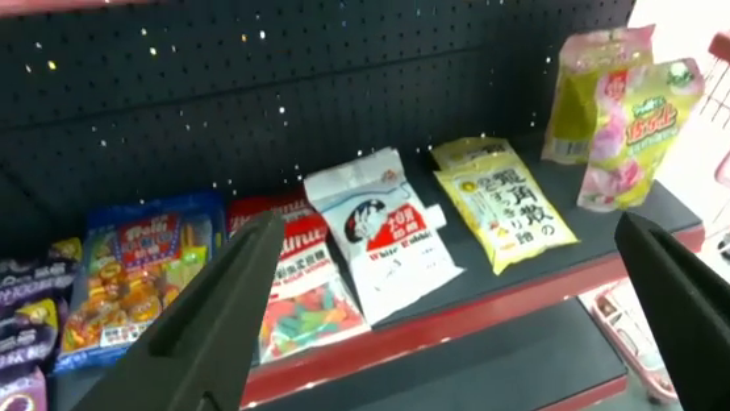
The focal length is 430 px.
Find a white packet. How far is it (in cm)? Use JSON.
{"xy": [361, 192], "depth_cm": 58.7}
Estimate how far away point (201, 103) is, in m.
0.538
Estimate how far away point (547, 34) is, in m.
0.646
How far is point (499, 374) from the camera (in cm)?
88.5
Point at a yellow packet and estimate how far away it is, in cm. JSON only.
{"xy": [516, 223], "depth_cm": 58.7}
